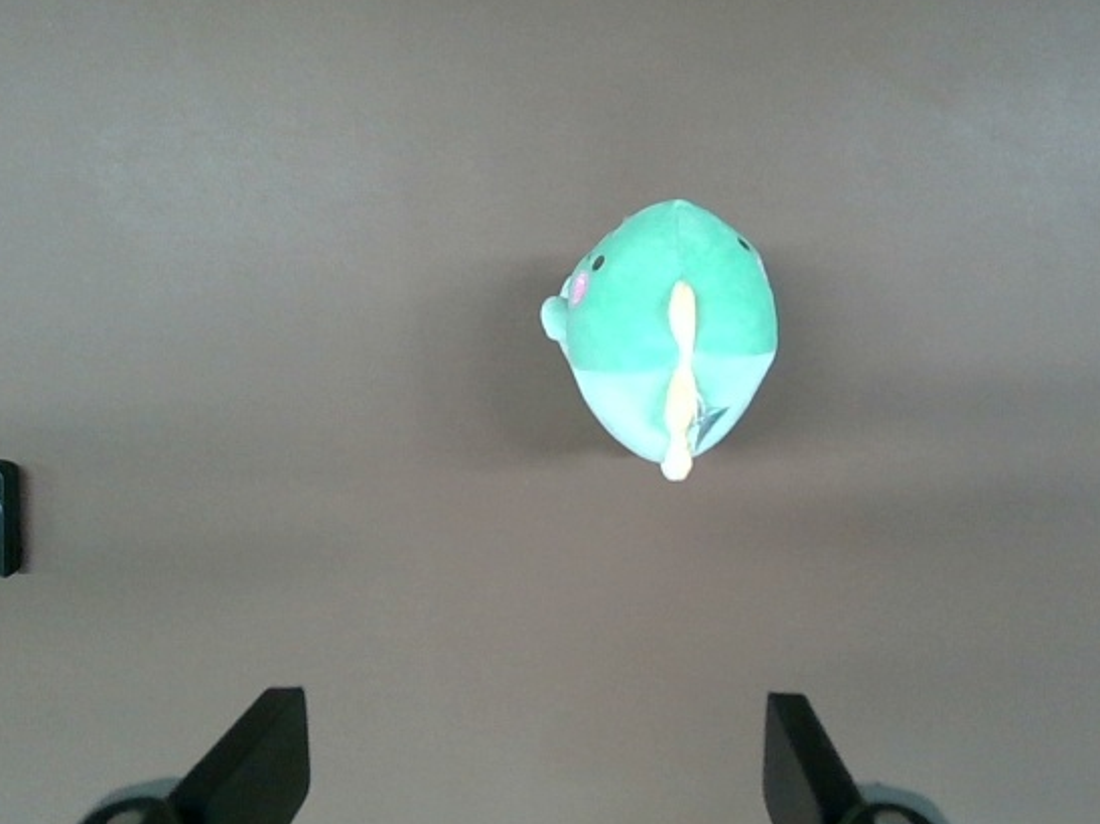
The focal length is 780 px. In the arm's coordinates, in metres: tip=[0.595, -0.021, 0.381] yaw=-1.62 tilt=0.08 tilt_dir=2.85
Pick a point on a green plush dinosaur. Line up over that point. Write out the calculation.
Green plush dinosaur: at (663, 319)
Spot straight below the gripper: (584, 409)
Offset right in the image ≈ 0.040 m
Offset up in the image ≈ 0.071 m
Image right, in the arm's axes = (cos(yaw), sin(yaw)) = (cos(-1.62), sin(-1.62)) = (-0.049, -0.999)
Image up, in the arm's axes = (-sin(yaw), cos(yaw)) = (0.999, -0.049)
Move = offset right × image right + offset up × image up = 0.040 × (-0.049, -0.999) + 0.071 × (0.999, -0.049) = (0.069, -0.043) m
New position = tip + move = (0.595, -0.021) + (0.069, -0.043) = (0.664, -0.064) m
Distance to move = √(0.069² + (-0.043)²) = 0.081 m
Lined up before the move (within 0.02 m)? 0.081 ≥ 0.02, so no
